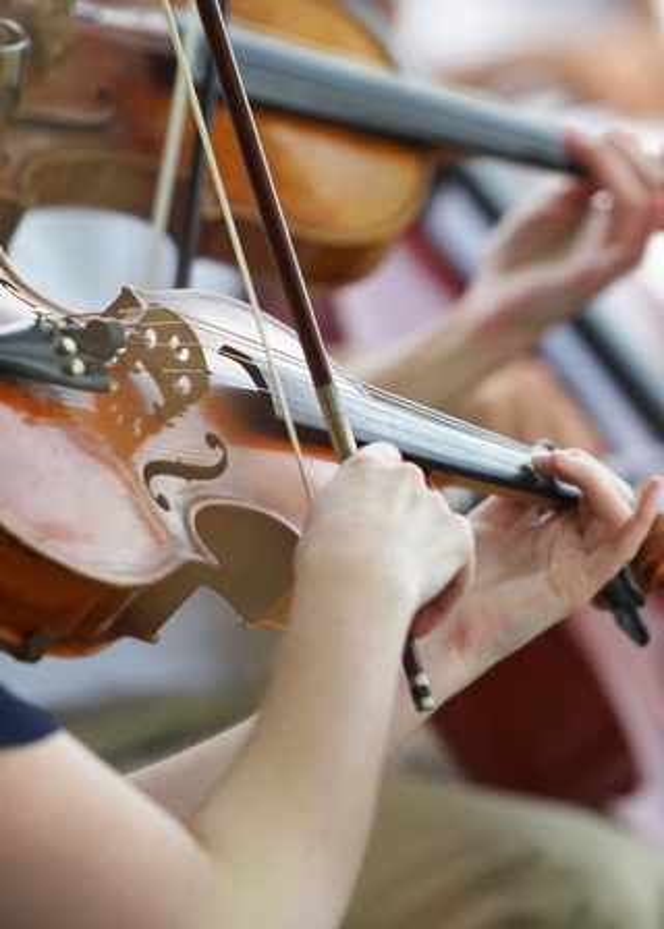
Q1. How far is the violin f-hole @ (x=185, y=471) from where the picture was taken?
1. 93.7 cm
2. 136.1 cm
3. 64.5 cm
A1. 2

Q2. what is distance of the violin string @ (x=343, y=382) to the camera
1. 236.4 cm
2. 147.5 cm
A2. 2

